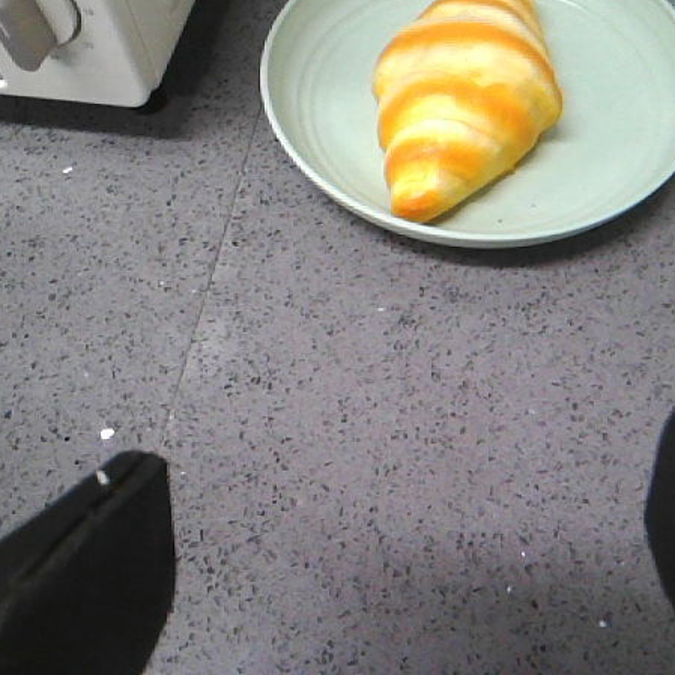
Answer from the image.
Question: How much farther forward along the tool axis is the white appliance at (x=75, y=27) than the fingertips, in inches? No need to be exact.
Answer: 8 inches

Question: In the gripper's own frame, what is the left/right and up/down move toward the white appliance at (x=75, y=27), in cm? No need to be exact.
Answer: 12 centimeters left, then 7 centimeters up

